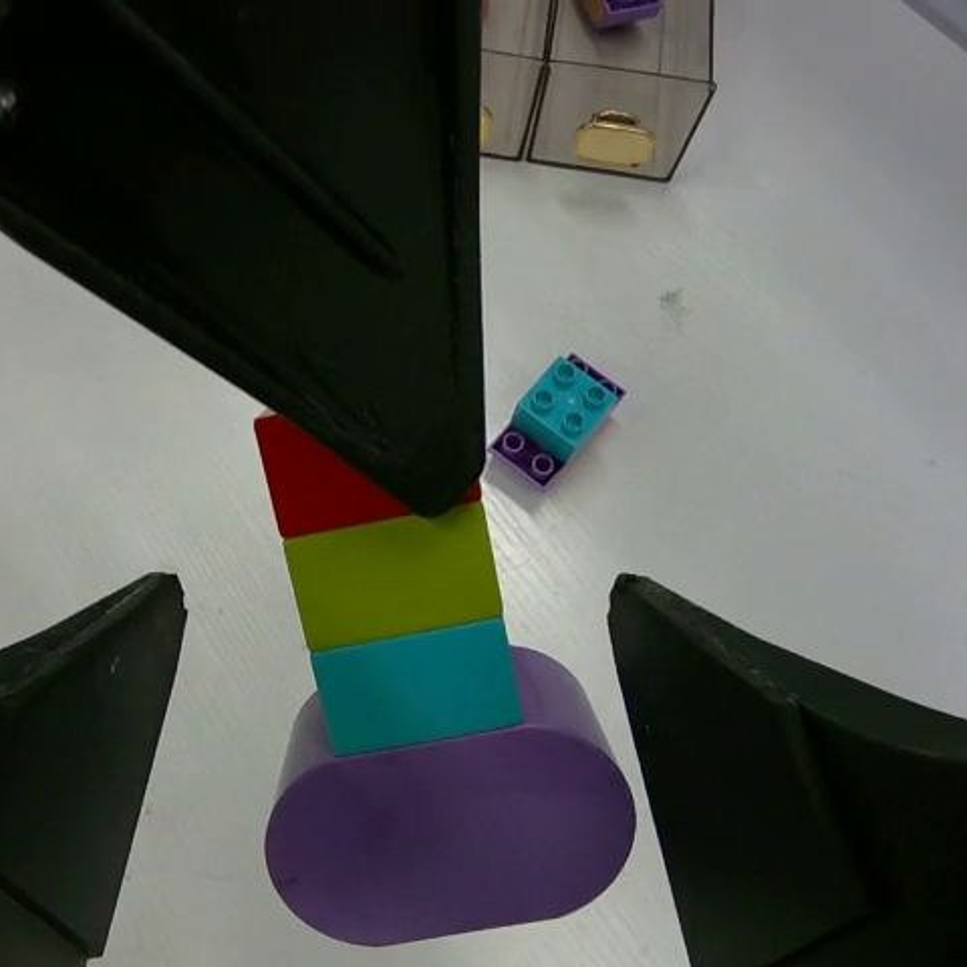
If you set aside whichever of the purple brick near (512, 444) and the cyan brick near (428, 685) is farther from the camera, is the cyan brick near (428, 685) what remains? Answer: Yes
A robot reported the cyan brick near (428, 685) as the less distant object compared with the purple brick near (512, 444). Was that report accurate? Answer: Yes
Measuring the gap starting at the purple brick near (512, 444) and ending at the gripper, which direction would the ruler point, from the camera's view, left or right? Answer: Left
